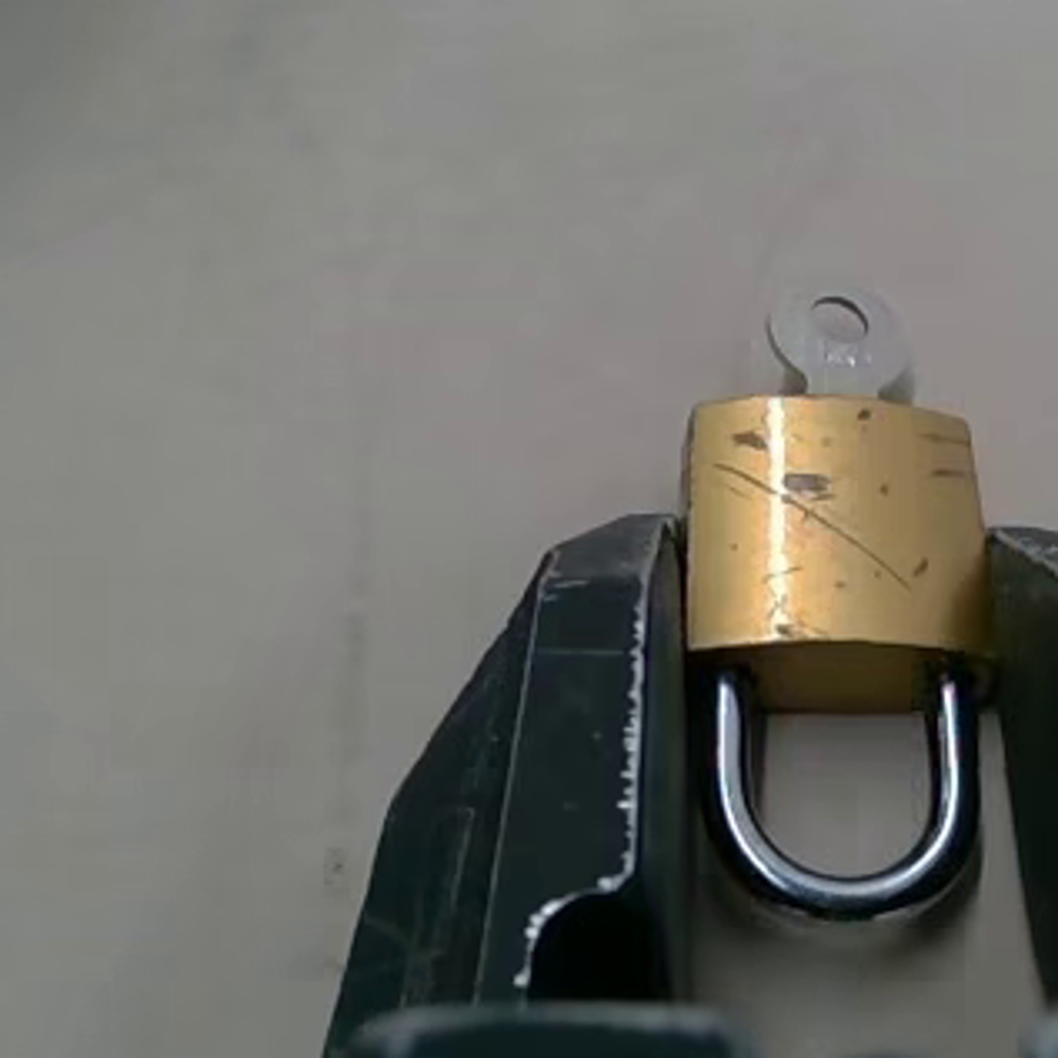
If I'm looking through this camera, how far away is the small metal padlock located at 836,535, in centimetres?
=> Depth: 9.7cm.
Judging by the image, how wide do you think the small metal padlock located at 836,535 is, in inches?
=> Best guess: 0.9in.
